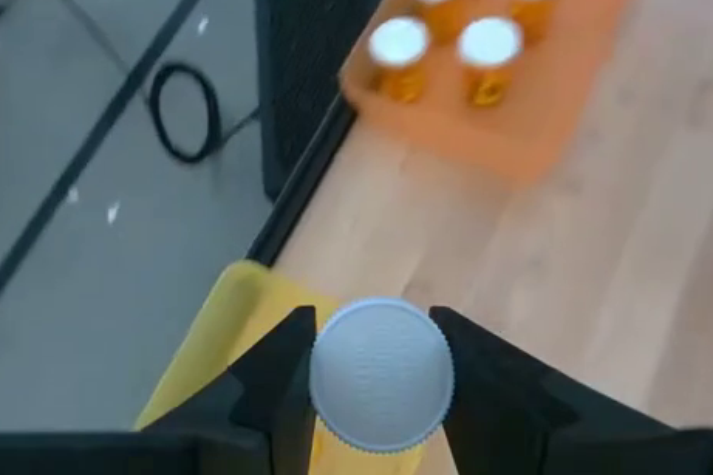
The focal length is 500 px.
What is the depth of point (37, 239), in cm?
153.4
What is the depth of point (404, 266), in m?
0.418
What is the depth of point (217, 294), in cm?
37.3
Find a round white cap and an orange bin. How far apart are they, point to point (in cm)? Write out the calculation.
Round white cap: pixel (379, 362), depth: about 8.8 cm
Orange bin: pixel (478, 141), depth: about 38.9 cm
Gap in the image plane: about 14.7 cm
Depth gap = 38.9 - 8.8 = 30.1 cm
Total distance = sqrt(gap in the image plane^2 + depth gap^2) = sqrt(14.7^2 + 30.1^2) = 33.5 cm
